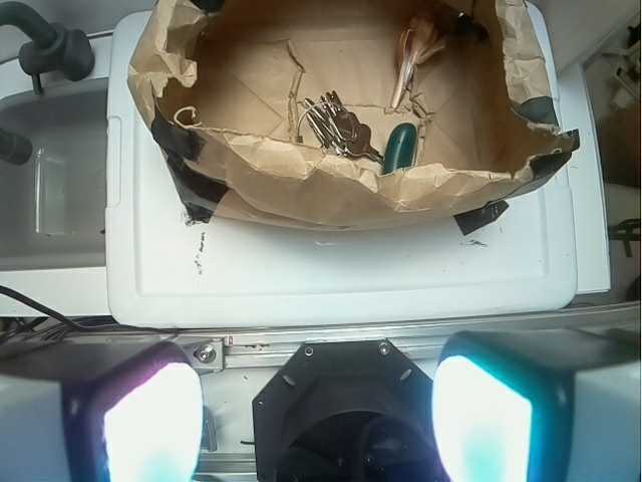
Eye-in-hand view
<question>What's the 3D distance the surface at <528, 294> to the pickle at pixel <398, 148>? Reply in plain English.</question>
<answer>approx 16.5cm</answer>
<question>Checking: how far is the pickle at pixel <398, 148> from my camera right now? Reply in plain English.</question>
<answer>The camera is 26.9cm from the pickle at pixel <398, 148>.</answer>
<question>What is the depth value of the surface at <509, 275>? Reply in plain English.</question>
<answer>27.2cm from the camera.</answer>
